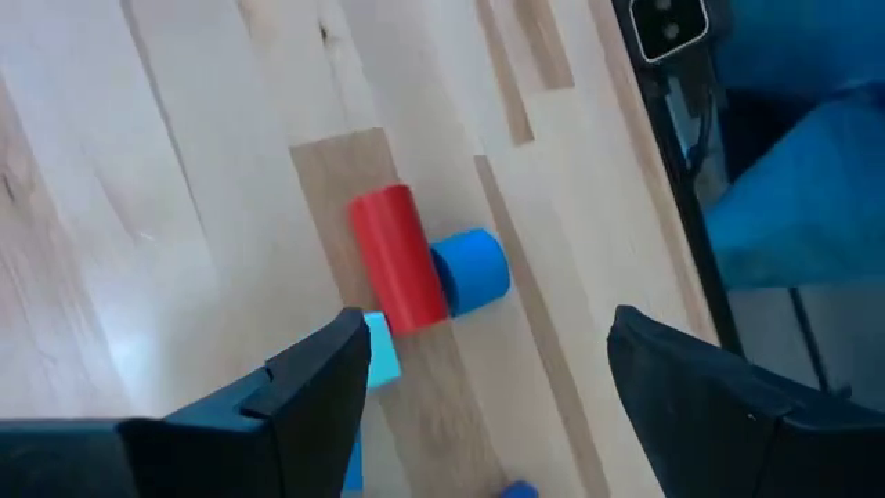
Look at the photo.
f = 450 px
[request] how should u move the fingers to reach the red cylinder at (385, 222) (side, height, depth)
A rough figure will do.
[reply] Left by 4 centimetres, up by 0 centimetres, forward by 8 centimetres.
